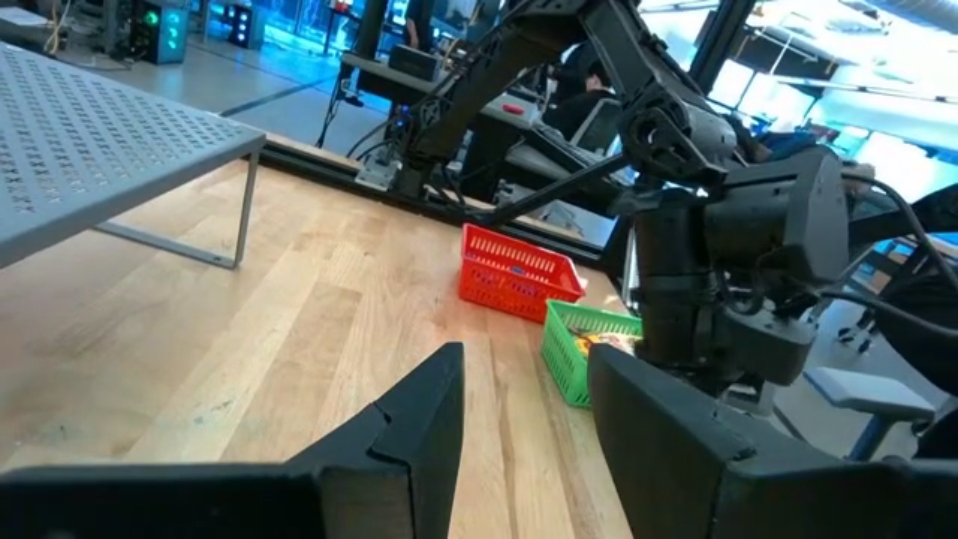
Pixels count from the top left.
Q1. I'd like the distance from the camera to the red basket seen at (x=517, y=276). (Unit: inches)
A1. 21.8 inches

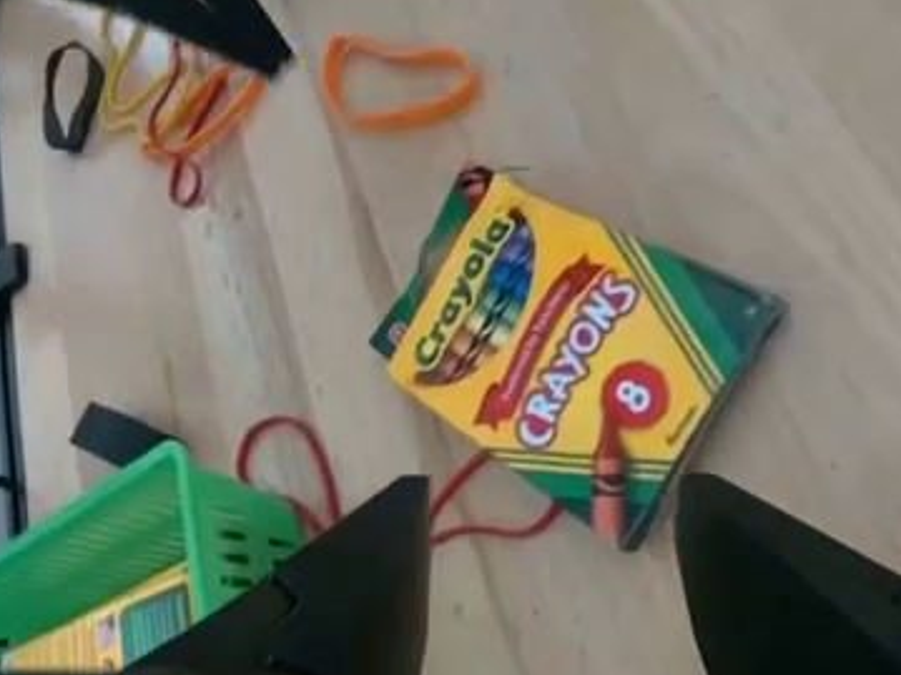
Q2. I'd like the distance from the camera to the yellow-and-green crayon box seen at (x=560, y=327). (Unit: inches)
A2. 8.6 inches

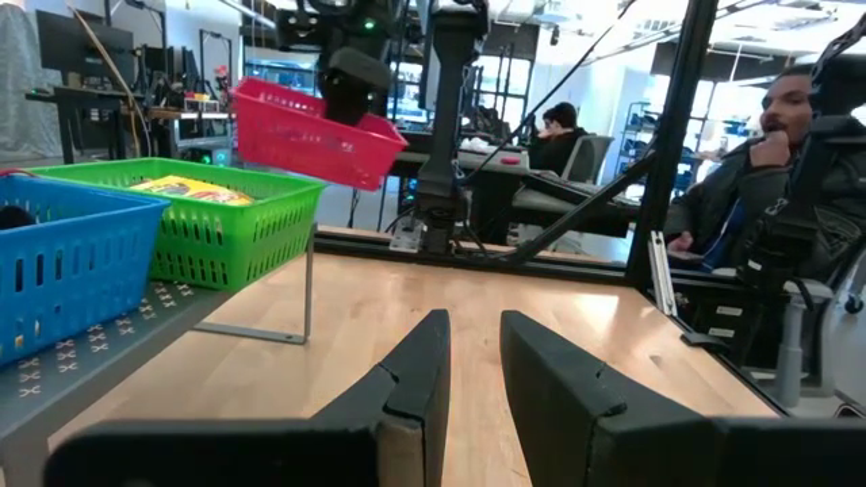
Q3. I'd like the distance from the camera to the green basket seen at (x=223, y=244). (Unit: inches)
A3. 9.8 inches

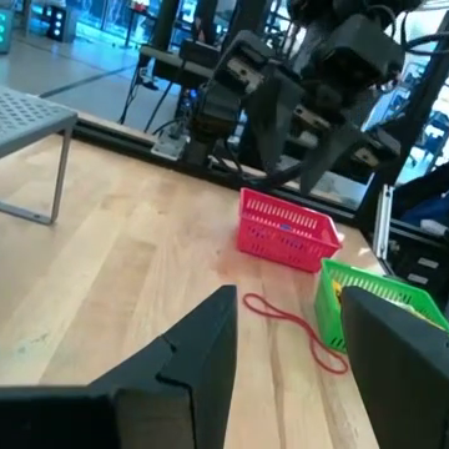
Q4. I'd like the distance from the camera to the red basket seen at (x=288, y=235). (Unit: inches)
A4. 21.9 inches

